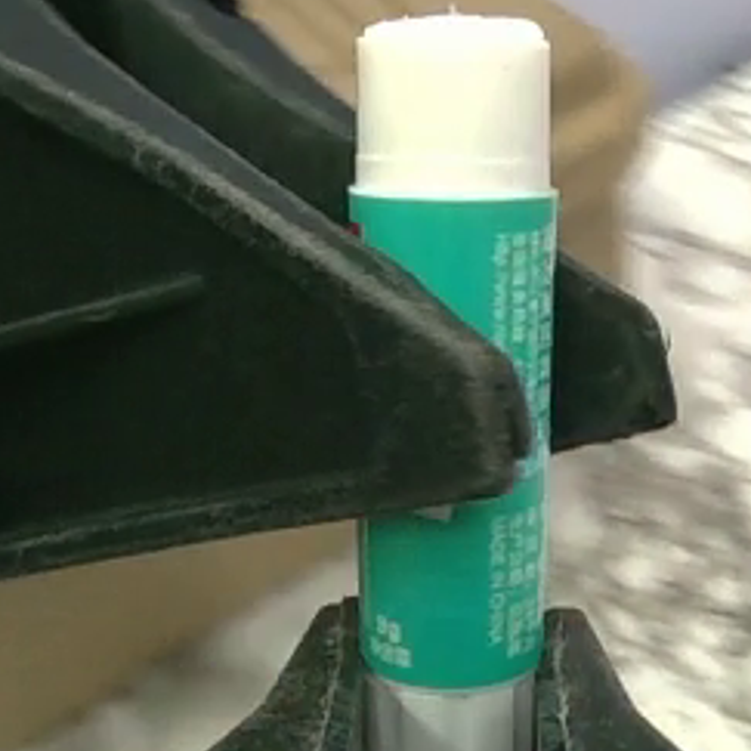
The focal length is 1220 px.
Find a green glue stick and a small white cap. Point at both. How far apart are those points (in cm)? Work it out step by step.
Green glue stick: at (455, 190), depth ≈ 10.9 cm
Small white cap: at (446, 84), depth ≈ 10.7 cm
Offset in the image plane ≈ 0.9 cm
Depth offset = 10.9 - 10.7 = 0.2 cm
Total distance = sqrt(offset in the image plane^2 + depth offset^2) = sqrt(0.9^2 + 0.2^2) = 0.9 cm
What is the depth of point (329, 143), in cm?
13.5
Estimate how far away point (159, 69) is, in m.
0.14
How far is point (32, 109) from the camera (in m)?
0.12
